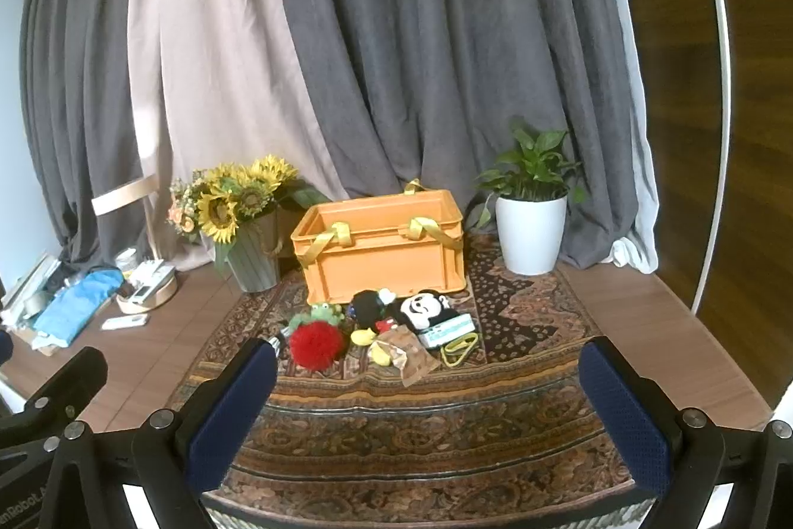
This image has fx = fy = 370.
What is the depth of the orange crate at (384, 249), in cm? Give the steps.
True size ≈ 28.5 cm
Edges: (295, 255), (463, 239)
Size in the image = √((463 - 295)² + (255 - 239)²) = 169 px
Distance = focal length · true size / size in the image = 370 · 28.5 / 169 = 62.4 cm
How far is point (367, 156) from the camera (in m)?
0.754
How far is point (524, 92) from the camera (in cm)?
64.0
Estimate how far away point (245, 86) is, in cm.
68.8
